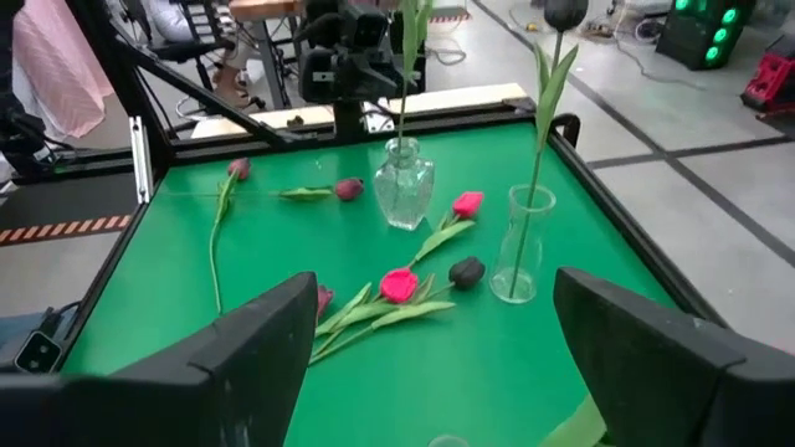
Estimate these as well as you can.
(1) If you pull the slim vase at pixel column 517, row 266 toward the centre of the photo, on which side of it are you, right or left?
Solution: Left
(2) To drag the slim vase toward the middle of the image, which side of it do you hold, left or right?
Solution: Left
